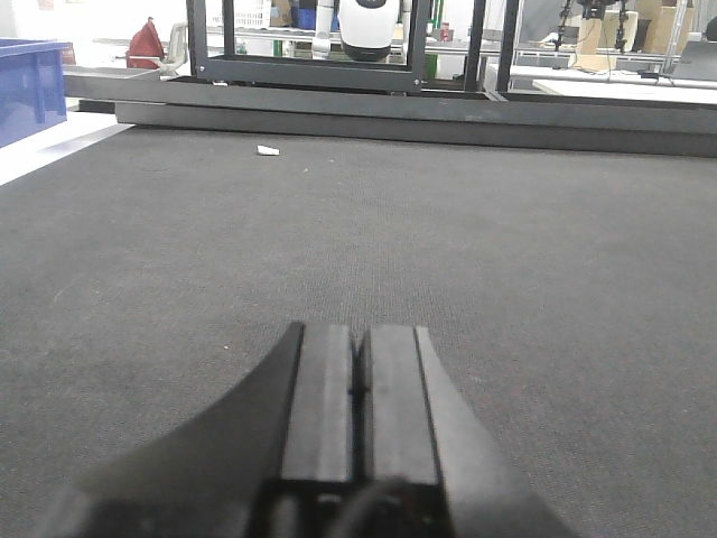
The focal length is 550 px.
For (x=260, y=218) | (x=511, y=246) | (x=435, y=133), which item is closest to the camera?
(x=511, y=246)

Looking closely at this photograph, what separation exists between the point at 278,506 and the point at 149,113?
999 millimetres

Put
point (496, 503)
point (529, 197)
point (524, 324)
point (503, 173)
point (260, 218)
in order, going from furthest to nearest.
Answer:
point (503, 173) > point (529, 197) > point (260, 218) > point (524, 324) > point (496, 503)

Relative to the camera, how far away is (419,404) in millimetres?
90

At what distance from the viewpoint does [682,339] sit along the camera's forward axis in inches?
16.07

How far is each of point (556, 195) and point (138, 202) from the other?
51.9 cm

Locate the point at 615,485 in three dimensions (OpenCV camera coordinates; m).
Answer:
(0.132, 0.121, 0.275)

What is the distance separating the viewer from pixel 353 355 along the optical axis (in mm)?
104

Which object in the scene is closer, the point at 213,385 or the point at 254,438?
the point at 254,438

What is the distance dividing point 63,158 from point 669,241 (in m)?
0.776

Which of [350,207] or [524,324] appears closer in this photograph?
[524,324]

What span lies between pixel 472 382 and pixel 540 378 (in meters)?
0.046

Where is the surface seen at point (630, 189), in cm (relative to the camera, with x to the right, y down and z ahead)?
(38.7, -7.1, 76.4)

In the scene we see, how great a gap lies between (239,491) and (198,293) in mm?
387

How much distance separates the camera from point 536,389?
0.343m

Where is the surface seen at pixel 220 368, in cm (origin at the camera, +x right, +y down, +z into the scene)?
(-7.9, 7.9, 34.6)

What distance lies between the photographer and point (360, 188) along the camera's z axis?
707 millimetres

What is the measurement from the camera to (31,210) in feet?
1.935

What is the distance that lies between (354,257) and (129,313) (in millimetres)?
202

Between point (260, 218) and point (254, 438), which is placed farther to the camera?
point (260, 218)

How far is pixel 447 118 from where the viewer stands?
958 millimetres

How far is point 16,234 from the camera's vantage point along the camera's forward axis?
524mm

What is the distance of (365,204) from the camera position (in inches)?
25.68
